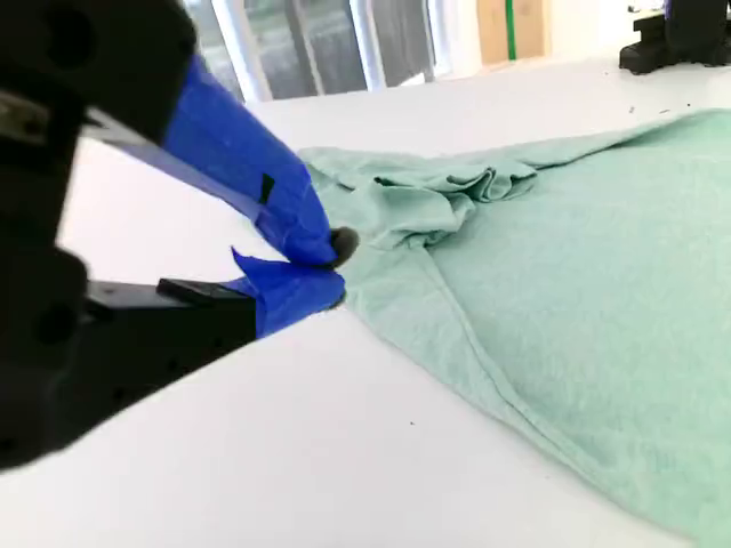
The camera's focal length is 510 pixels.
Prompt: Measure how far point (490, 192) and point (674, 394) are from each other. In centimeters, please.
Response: about 20.4cm

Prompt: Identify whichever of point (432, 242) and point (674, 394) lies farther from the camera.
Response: point (432, 242)

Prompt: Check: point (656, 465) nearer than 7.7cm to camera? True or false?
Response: false

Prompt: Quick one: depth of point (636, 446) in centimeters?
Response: about 18.3cm

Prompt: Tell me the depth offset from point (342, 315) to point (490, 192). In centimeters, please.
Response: about 8.4cm

